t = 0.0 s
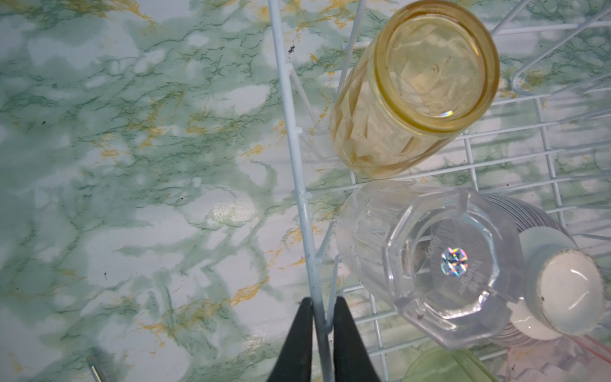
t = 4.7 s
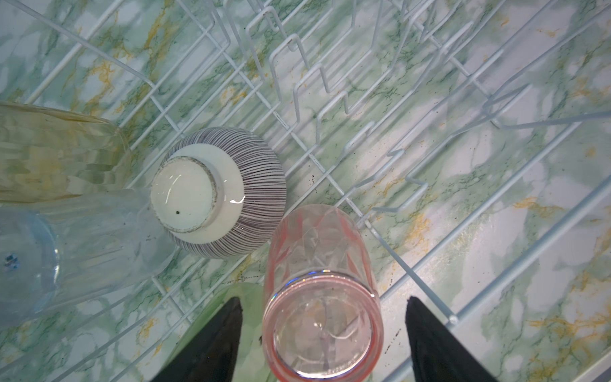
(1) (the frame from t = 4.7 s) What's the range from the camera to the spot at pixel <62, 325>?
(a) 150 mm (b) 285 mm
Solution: (b)
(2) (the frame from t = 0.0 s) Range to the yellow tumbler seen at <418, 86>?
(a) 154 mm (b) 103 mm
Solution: (b)
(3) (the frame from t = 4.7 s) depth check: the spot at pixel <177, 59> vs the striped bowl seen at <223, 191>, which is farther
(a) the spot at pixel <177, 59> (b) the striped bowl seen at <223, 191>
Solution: (a)
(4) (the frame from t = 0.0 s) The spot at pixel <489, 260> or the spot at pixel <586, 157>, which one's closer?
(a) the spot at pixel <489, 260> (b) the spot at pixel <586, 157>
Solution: (a)
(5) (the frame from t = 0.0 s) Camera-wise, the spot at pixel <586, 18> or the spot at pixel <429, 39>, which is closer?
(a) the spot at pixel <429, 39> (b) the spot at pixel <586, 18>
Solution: (a)
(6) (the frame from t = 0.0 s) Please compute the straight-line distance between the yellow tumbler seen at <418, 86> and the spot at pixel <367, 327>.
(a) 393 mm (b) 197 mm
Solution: (b)
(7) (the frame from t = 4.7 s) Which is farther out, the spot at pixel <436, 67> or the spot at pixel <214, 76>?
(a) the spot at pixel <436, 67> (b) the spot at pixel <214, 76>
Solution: (b)
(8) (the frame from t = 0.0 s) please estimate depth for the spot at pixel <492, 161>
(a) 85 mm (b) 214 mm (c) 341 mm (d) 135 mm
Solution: (b)
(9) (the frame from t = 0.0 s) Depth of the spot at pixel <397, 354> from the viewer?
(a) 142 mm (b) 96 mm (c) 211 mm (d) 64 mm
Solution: (c)
